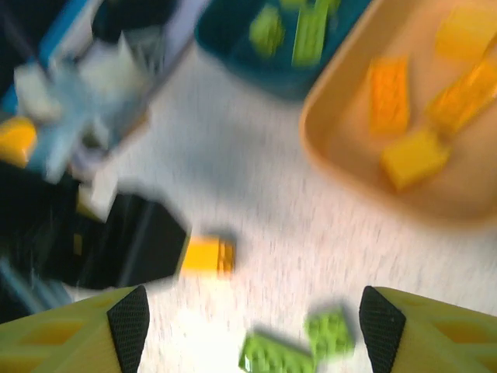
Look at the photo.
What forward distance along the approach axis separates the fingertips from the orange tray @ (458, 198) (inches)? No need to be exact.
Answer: About 6 inches.
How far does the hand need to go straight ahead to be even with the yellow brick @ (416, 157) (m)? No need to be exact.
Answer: About 0.16 metres.
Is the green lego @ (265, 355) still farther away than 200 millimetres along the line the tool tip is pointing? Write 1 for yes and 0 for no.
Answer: 0
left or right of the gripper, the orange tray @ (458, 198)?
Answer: Right.
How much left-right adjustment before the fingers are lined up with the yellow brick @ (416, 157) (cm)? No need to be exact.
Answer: Right: 13 centimetres.
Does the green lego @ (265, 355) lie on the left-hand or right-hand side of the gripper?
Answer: Right.
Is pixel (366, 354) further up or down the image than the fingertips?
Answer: Down.
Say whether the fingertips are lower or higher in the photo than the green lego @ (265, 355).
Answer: Higher.
